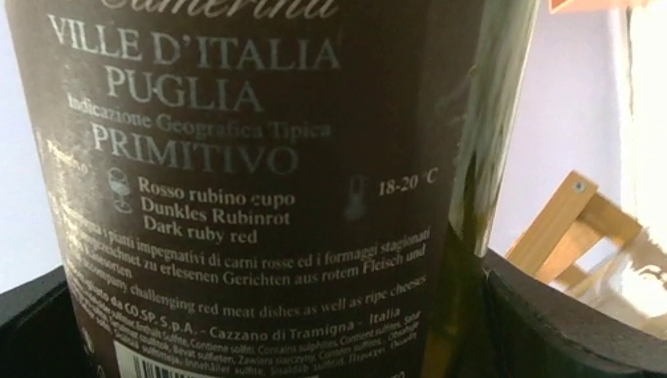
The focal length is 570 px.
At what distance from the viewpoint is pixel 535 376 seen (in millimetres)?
85

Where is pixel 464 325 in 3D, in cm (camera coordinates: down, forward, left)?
(2.2, 9.6, -2.2)

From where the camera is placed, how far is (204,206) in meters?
0.06

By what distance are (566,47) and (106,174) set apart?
2.164 ft

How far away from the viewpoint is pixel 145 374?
77mm

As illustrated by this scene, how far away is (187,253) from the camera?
0.06 metres

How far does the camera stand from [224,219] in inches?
2.40

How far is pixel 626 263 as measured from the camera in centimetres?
35.8

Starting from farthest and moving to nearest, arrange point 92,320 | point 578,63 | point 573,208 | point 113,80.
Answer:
point 578,63 → point 573,208 → point 92,320 → point 113,80

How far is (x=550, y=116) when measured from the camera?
64.1 centimetres

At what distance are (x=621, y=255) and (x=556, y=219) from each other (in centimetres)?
4.7

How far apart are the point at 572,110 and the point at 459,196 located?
626 mm

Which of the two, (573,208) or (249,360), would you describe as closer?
(249,360)

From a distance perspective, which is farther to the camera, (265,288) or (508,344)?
(508,344)

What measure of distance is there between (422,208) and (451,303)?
0.02 m

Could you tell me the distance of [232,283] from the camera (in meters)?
0.07

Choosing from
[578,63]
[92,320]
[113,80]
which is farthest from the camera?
[578,63]

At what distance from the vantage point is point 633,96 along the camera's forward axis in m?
0.60

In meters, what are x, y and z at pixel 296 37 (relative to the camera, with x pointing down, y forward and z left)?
(-0.014, 0.053, 0.003)

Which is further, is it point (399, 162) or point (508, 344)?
point (508, 344)

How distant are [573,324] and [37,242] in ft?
2.12

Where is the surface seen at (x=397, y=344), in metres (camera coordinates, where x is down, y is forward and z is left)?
(0.021, 0.078, -0.008)

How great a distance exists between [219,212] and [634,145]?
25.22 inches
